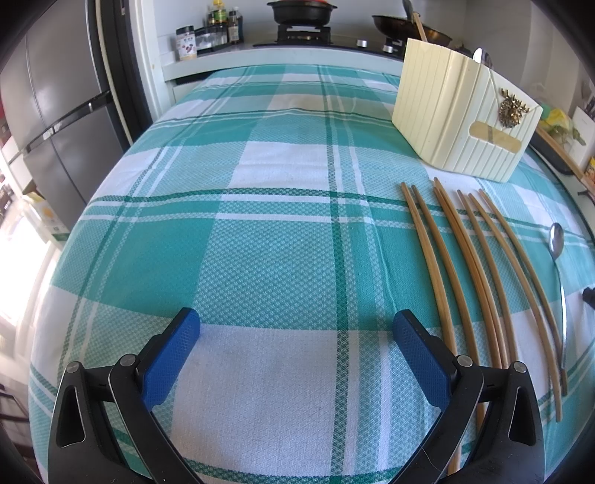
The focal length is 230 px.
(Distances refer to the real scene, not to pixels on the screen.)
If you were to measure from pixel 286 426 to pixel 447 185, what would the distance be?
228 millimetres

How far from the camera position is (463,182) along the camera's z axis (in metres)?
0.187

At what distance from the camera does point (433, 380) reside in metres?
0.062

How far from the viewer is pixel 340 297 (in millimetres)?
118

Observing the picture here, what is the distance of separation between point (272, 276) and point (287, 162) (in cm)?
10.7

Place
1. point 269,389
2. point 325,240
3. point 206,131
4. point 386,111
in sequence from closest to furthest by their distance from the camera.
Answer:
point 269,389, point 325,240, point 206,131, point 386,111

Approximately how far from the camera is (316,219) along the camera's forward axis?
15.0 centimetres

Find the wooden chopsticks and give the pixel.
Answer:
(469, 261)

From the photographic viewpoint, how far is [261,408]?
84mm

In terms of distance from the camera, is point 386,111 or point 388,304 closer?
point 388,304

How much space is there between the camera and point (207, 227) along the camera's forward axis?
145 mm

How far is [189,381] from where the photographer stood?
8.9 cm

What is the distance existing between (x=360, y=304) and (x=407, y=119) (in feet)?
0.742

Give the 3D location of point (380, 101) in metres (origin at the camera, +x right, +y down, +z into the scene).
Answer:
(0.140, -0.239, 0.307)

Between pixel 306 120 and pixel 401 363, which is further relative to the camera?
pixel 306 120

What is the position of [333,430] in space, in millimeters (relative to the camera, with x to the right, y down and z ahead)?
(17, 83, 78)

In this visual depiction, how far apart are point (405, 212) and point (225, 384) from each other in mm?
160

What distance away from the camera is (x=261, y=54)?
427 mm
